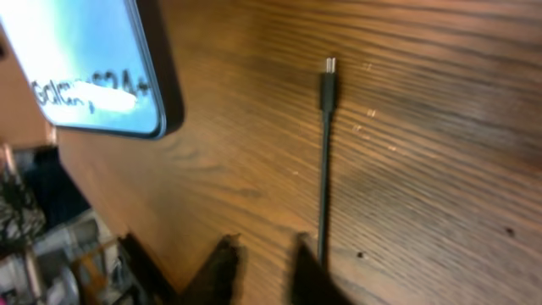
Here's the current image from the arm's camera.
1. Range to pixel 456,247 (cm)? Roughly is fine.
About 12 cm.
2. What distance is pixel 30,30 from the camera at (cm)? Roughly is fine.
Roughly 8 cm.
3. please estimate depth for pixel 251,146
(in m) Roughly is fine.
The camera is 0.20 m from pixel 251,146.
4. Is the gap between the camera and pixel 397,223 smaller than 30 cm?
yes
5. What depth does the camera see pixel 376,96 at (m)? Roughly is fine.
About 0.13 m.
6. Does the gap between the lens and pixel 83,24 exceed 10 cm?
no
